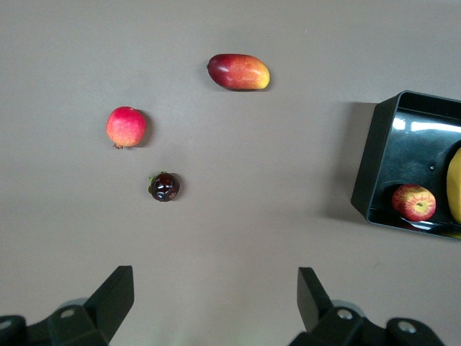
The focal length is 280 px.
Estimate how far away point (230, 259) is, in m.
0.633
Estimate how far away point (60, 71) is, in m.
0.585
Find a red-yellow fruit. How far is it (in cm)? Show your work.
Location: (234, 71)
Endpoints: (208, 71), (269, 71)
Size in the image = 269 - 208 = 61 px
True size ~ 11.6 cm
Distance = focal length * true size / size in the image = 280 * 11.6 / 61 = 53.2 cm
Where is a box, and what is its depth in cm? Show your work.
Location: (413, 140)
Endpoints: (404, 228), (428, 94)
Size in the image = sqrt((428 - 404)**2 + (228 - 94)**2) = 136 px
True size ~ 26.0 cm
Distance = focal length * true size / size in the image = 280 * 26.0 / 136 = 53.5 cm
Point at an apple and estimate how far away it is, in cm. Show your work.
Location: (413, 201)
Endpoints: (401, 215), (426, 190)
Size in the image = sqrt((426 - 401)**2 + (215 - 190)**2) = 35 px
True size ~ 6.9 cm
Distance = focal length * true size / size in the image = 280 * 6.9 / 35 = 55.2 cm
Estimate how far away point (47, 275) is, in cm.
65.6
